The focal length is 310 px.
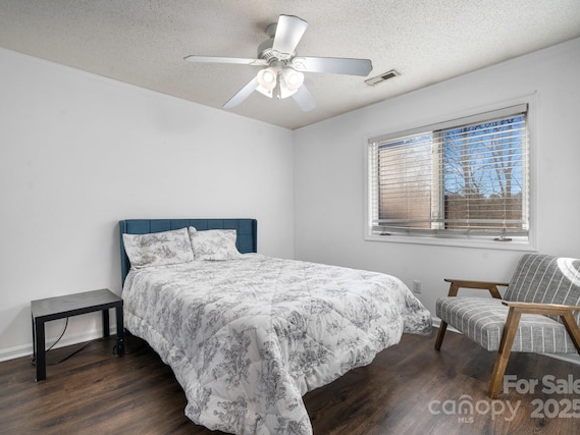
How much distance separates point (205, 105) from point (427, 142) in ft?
8.60

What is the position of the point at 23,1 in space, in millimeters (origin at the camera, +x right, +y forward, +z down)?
(-1693, 1904, -1374)

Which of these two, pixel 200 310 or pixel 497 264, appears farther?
pixel 497 264

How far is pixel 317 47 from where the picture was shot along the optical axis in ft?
8.09

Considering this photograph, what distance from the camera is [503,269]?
283 centimetres

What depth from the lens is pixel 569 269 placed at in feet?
7.33

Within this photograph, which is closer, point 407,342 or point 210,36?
point 210,36

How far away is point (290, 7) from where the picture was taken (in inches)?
78.5

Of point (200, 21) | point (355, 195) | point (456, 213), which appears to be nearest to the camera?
point (200, 21)

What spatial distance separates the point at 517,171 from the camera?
2790 mm

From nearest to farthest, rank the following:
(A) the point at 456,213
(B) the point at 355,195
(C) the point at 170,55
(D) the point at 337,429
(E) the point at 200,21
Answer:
1. (D) the point at 337,429
2. (E) the point at 200,21
3. (C) the point at 170,55
4. (A) the point at 456,213
5. (B) the point at 355,195

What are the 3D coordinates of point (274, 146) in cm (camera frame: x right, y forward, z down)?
(-23, 455, -106)

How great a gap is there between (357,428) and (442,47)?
2785 mm

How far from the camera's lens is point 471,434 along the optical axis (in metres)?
1.62

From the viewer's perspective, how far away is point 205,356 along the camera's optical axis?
163 centimetres

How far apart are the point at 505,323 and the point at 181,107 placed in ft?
12.0

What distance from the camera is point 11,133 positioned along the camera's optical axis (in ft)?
8.18

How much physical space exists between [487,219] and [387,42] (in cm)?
186

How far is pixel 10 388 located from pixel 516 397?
3.30 m

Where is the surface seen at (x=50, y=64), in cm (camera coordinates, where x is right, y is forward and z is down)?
(-213, 267, -136)

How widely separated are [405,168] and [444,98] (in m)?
0.81

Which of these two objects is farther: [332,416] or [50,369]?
[50,369]

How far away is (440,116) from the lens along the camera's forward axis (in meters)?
3.19
